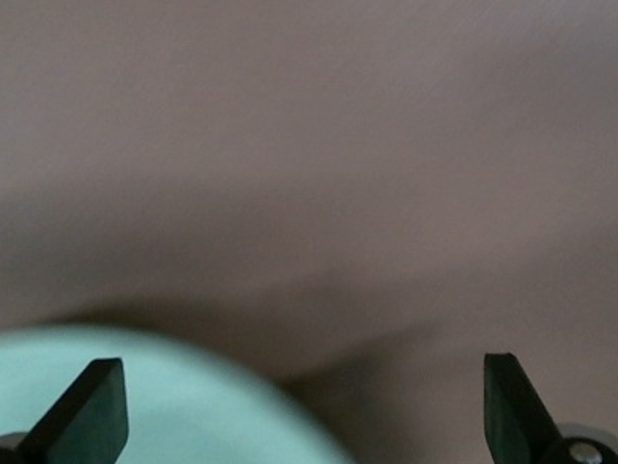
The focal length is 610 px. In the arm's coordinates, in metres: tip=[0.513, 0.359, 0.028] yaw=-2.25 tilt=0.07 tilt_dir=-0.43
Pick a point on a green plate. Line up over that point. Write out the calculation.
Green plate: at (219, 447)
Spot straight below the gripper: (315, 319)
Offset right in the picture ~ -0.030 m
Offset up in the picture ~ -0.039 m
Picture right, in the arm's axes = (cos(yaw), sin(yaw)) = (cos(-2.25), sin(-2.25)) = (-0.628, -0.778)
Picture up, in the arm's axes = (-sin(yaw), cos(yaw)) = (0.778, -0.628)
Move = offset right * picture right + offset up * picture up = -0.030 * (-0.628, -0.778) + (-0.039) * (0.778, -0.628) = (-0.012, 0.048) m
Target = tip + move = (0.513, 0.359) + (-0.012, 0.048) = (0.501, 0.407) m
Length of the move = sqrt((-0.012)**2 + 0.048**2) = 0.049 m
Lined up already (within 0.02 m)? 0.049 >= 0.02, so no
